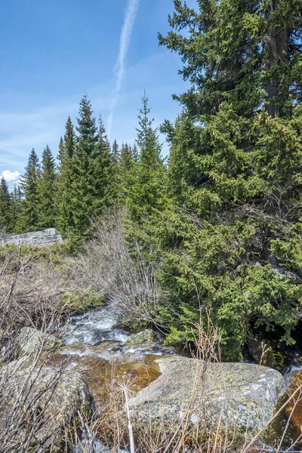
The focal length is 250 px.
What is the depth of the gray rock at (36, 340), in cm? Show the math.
Opposite edges: (19, 332), (61, 346)
Real span ≈ 34.2 cm
Span in pixels = √((61 - 19)² + (346 - 332)²) = 44 px
Depth = focal length × real span / span in pixels = 250 × 34.2 / 44 = 194.3 cm
